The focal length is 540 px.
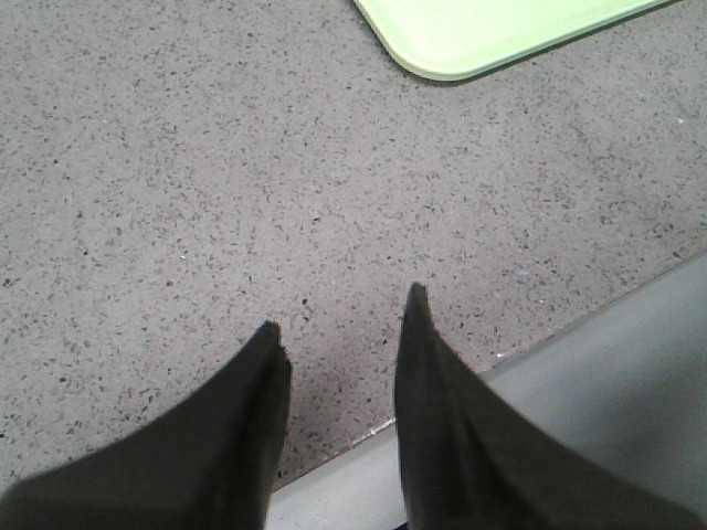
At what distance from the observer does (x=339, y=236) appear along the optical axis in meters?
0.26

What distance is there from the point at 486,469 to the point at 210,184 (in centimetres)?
21.6

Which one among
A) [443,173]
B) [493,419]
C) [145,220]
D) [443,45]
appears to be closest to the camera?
[493,419]

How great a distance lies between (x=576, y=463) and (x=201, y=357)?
0.598 feet

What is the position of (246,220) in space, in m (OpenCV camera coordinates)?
(-0.051, -0.010, 0.256)

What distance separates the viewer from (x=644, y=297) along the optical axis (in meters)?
0.25

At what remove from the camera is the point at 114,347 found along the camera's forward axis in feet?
0.74

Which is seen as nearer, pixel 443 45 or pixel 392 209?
pixel 392 209

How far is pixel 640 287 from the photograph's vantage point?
10.07 inches

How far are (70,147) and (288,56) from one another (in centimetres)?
12.1

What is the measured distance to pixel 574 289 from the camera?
9.97 inches

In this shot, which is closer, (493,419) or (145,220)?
(493,419)

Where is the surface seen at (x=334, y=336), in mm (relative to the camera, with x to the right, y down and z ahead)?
(-9, 42, 236)

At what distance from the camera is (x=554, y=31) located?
1.040 ft

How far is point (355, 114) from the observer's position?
0.941 ft

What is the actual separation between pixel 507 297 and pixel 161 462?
0.669ft

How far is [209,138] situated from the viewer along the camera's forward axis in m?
0.27

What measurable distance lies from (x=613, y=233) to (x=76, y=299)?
0.821 ft

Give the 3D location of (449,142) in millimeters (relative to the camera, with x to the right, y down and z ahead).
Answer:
(49, -51, 283)

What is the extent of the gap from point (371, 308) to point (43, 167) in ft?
0.56

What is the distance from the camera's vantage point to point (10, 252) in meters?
0.24

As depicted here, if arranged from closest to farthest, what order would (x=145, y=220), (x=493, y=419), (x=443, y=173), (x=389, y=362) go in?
(x=493, y=419) < (x=389, y=362) < (x=145, y=220) < (x=443, y=173)

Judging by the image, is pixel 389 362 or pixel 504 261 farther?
pixel 504 261
